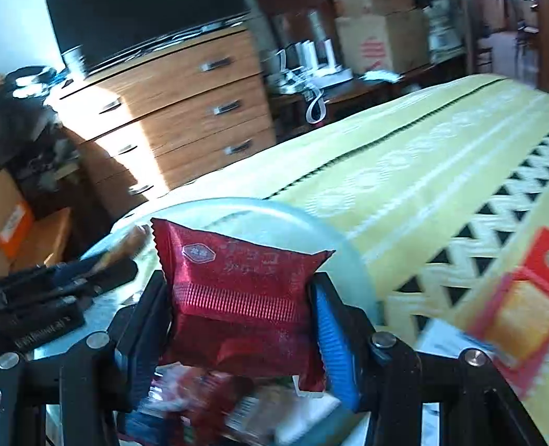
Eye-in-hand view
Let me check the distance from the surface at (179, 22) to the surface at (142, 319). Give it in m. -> 1.32 m
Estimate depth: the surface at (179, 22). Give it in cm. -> 106 cm
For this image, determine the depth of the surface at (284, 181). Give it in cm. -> 64 cm
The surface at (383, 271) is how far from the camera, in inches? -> 17 in
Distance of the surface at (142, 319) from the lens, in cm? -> 9 cm
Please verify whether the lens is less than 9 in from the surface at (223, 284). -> yes
